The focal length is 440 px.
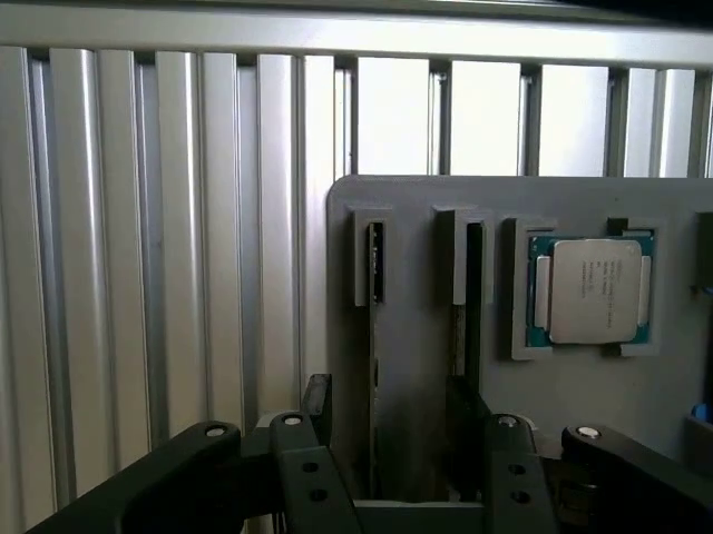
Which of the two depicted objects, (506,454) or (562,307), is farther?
(562,307)

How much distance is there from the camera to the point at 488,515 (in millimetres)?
68

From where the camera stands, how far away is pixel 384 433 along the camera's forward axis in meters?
0.19

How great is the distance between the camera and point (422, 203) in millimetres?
182

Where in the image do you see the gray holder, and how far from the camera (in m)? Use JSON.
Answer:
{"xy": [423, 223], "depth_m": 0.182}

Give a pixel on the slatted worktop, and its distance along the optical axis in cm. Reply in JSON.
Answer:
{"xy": [168, 223], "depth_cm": 18.3}

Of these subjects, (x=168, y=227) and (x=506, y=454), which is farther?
(x=168, y=227)

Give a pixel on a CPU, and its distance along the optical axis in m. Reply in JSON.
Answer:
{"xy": [591, 290], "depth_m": 0.175}

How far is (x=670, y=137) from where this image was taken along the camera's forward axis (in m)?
0.20

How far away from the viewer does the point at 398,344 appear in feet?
0.61

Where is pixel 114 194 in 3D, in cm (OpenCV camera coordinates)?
(-10.0, -3.2, 18.0)

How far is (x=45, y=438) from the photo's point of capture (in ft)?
0.61

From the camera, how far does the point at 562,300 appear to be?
0.573ft

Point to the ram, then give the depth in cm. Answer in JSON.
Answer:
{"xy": [374, 356], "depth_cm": 17.2}

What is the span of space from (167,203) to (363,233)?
0.09m

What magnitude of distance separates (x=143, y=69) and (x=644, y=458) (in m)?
0.21

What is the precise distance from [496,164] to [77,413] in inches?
8.25

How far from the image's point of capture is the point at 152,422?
0.19m

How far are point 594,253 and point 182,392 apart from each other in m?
0.18

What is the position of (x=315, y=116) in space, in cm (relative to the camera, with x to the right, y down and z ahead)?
(-1.7, -6.5, 18.3)

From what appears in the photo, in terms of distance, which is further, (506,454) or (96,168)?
(96,168)
